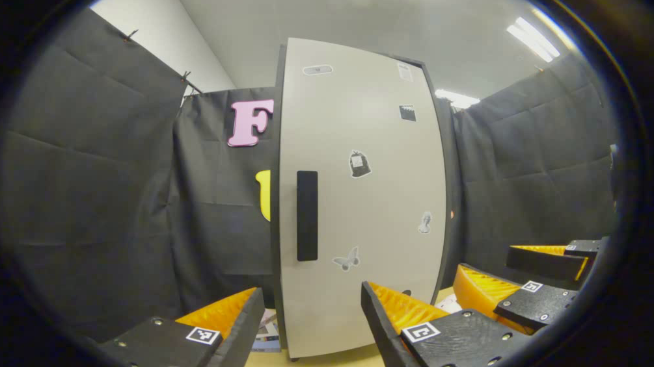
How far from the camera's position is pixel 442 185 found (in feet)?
1.541

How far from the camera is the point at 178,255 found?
2.762 ft

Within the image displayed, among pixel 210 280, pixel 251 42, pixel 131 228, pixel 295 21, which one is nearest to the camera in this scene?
pixel 131 228

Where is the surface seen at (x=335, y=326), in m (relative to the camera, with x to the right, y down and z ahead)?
(0.031, 0.376, 0.374)

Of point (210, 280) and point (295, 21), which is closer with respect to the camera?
point (210, 280)

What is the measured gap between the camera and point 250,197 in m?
1.018

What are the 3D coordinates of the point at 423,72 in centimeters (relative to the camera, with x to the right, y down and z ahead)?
(31.4, -38.7, 51.3)

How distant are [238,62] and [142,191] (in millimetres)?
2490

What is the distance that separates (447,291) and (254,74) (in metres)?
3.451

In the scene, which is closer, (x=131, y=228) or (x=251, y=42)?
(x=131, y=228)

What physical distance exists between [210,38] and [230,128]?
1.889 metres

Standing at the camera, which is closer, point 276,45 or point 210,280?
point 210,280

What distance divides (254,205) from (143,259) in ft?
2.223

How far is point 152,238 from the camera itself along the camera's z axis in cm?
71.7

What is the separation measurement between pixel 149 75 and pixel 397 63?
1238mm

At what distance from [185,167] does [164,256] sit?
1.882ft

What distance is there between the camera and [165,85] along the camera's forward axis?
848 mm

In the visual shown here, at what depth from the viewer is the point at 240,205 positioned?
99.3cm

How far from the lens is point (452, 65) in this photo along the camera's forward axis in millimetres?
2019

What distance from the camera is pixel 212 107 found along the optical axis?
1116 mm

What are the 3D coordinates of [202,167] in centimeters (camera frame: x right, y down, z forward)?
(-67.7, -9.4, 98.9)

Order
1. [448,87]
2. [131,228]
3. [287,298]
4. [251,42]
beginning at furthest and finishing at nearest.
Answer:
[448,87] → [251,42] → [131,228] → [287,298]

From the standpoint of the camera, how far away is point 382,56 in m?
0.482
